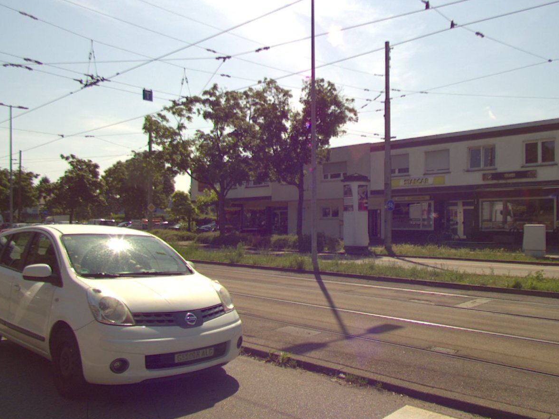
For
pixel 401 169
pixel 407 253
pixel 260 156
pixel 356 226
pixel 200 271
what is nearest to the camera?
pixel 200 271

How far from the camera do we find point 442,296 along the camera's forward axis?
9.87 m

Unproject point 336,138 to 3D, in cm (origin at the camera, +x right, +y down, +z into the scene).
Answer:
(392, -468, 3205)

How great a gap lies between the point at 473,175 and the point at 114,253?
26.0 m

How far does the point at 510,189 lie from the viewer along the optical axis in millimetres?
26316

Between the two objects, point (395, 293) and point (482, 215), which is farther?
point (482, 215)

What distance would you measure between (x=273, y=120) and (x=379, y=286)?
728 inches

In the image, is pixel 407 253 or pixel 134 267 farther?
pixel 407 253

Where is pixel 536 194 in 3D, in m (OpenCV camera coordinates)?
(15.29, -0.89, 27.29)

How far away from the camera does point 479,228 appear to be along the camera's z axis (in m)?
29.6

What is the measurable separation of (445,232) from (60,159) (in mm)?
44957

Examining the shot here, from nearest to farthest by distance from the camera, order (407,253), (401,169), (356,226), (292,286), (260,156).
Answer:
(292,286), (407,253), (356,226), (260,156), (401,169)

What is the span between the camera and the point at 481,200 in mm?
29636

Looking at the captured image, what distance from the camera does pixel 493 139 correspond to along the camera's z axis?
27.2 m

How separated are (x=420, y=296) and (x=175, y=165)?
89.5ft

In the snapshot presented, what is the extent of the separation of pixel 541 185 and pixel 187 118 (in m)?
23.5

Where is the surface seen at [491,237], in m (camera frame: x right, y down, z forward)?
(13.42, 1.73, 29.07)

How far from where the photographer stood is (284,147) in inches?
1167

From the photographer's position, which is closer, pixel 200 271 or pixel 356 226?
pixel 200 271

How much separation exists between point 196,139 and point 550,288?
28.1m

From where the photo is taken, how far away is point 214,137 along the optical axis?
3717 cm

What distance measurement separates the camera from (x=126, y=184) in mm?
55310

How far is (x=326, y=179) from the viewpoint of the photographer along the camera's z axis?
1433 inches
